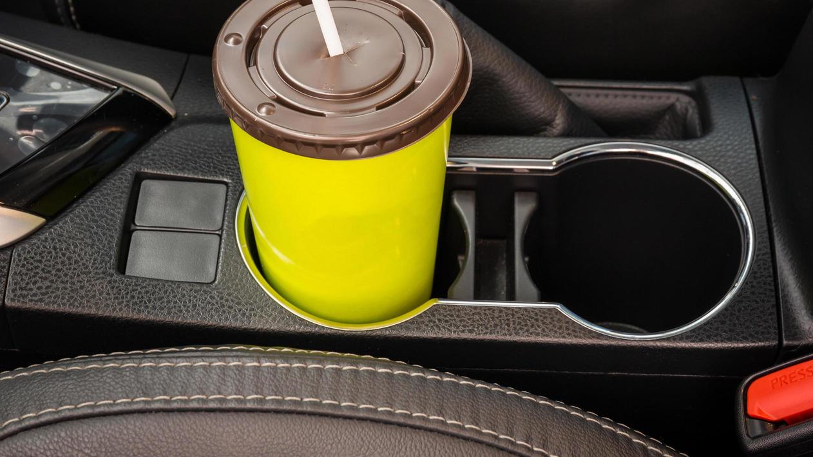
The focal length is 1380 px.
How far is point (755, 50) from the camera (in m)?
0.69
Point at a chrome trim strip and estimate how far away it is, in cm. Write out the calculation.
Location: (557, 164)
Endpoints: (250, 271), (746, 210)
Apparent size = √((746 - 250)² + (271 - 210)²) = 500 px
Real size ≈ 21.7 cm
Distance from the camera = focal length × real size / apparent size = 1380 × 21.7 / 500 = 59.9 cm
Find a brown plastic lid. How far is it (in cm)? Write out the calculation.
Location: (346, 86)
Endpoints: (215, 71), (469, 65)
Apparent size = √((469 - 215)² + (71 - 65)²) = 254 px
Real size ≈ 8.7 cm
Distance from the camera = focal length × real size / apparent size = 1380 × 8.7 / 254 = 47.3 cm
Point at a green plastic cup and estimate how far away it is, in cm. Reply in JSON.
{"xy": [344, 140], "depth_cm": 44.7}
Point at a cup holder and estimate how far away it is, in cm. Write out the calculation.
Location: (584, 240)
Endpoints: (239, 248), (751, 236)
Apparent size = √((751 - 239)² + (248 - 236)²) = 512 px
Real size ≈ 22.9 cm
Distance from the camera = focal length × real size / apparent size = 1380 × 22.9 / 512 = 61.7 cm
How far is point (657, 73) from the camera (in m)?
0.70
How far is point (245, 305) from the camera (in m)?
0.55
